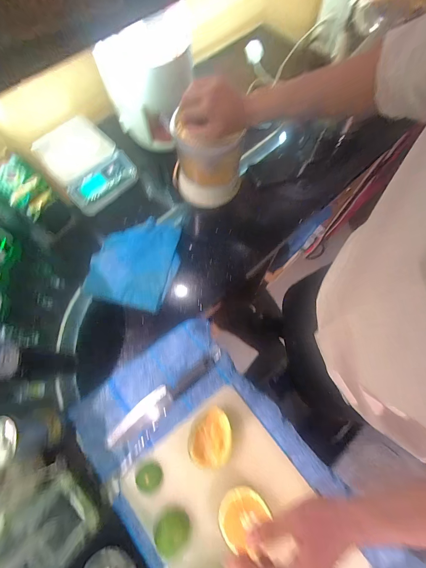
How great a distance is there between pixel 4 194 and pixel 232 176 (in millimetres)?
516

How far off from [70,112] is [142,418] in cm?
79.8

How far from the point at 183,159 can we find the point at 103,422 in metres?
0.54

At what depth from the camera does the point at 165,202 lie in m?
0.96

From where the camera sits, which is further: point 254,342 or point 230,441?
point 254,342

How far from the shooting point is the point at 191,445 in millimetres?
425

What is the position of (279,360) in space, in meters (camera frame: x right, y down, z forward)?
(0.327, 0.378, 1.289)

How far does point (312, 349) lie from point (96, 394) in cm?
106.1

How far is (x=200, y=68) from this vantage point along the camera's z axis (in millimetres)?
831

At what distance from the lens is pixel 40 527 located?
1.317ft

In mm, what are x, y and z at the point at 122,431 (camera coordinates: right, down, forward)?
(-163, 266, 472)

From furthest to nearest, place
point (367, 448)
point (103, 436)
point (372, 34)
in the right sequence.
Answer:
point (367, 448) > point (372, 34) > point (103, 436)

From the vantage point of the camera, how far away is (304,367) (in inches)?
49.25

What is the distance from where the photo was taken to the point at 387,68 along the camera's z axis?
1.048ft

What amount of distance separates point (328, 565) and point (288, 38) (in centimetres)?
134.6

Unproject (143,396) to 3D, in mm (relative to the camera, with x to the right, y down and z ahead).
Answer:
(-132, 213, 496)

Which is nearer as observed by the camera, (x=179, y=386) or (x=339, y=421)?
(x=179, y=386)

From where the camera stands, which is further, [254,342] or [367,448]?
[254,342]

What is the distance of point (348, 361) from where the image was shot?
354 millimetres

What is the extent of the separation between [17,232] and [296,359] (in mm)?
1200

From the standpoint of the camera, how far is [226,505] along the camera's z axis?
1.350ft

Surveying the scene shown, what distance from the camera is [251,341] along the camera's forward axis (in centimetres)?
133.0

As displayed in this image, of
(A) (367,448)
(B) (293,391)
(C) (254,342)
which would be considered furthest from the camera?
(C) (254,342)
